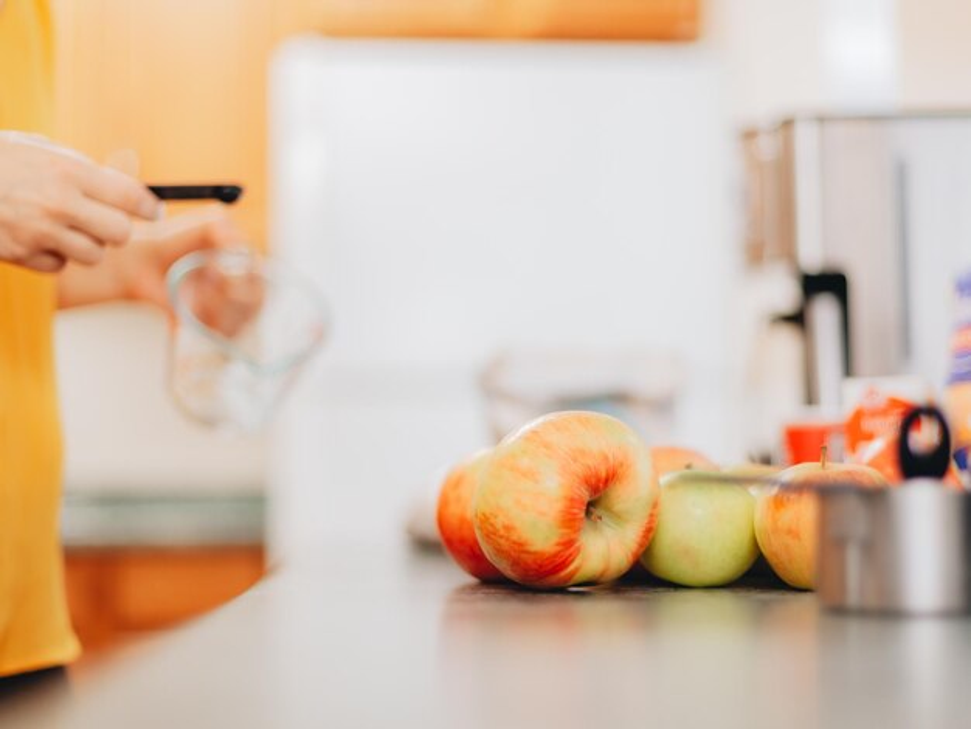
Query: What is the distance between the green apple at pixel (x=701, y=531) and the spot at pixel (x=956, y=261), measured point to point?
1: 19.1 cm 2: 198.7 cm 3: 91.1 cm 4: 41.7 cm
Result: 4
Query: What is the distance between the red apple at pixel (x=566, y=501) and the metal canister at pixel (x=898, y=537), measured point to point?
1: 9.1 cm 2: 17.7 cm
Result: 2
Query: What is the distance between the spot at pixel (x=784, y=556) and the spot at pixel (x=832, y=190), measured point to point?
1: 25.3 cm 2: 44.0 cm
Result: 2
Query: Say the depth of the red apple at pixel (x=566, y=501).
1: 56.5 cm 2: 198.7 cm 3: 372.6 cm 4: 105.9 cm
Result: 4
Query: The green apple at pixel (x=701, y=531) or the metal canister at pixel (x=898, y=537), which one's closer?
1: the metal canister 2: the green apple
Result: 1
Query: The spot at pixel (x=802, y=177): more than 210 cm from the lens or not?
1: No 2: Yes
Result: 1
